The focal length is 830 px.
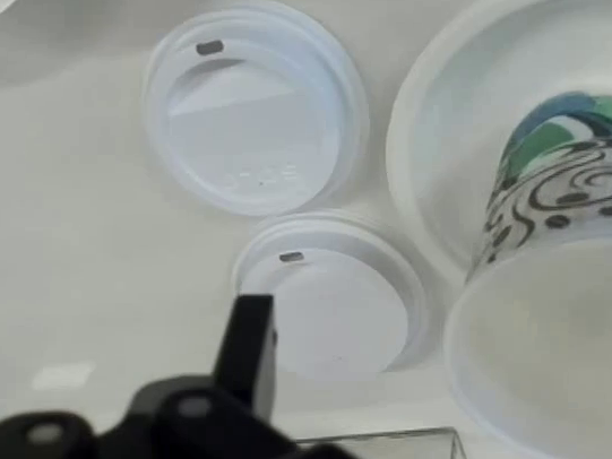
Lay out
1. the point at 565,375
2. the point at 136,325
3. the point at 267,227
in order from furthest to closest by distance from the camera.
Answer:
the point at 136,325, the point at 267,227, the point at 565,375

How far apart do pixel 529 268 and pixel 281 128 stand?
0.13 meters

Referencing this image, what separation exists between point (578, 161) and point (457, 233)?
95 mm

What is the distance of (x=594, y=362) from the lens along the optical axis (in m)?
0.23

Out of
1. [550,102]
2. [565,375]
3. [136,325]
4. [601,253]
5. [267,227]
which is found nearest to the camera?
[601,253]

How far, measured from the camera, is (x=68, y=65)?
1.088ft

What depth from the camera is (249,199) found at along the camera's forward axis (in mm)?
329

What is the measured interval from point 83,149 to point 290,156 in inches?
3.78

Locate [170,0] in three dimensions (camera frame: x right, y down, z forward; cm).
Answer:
(-4.9, -8.4, 30.7)

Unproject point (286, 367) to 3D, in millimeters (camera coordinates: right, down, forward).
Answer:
(-8, 63, 376)

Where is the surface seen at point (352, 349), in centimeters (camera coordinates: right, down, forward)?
(2.0, 5.3, 36.2)

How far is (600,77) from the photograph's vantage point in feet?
0.93

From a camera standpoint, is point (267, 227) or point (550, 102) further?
point (267, 227)

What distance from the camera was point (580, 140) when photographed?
24.9 cm

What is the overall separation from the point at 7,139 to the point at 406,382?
8.23 inches

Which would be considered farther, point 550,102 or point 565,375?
point 550,102

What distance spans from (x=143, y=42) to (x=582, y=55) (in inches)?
6.34

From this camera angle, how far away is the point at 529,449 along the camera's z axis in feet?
0.78

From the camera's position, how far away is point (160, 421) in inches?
4.43

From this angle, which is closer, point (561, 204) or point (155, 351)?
point (561, 204)

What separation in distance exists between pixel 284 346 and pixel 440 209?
0.10 meters

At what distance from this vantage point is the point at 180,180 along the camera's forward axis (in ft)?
1.09

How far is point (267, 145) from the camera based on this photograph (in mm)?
314
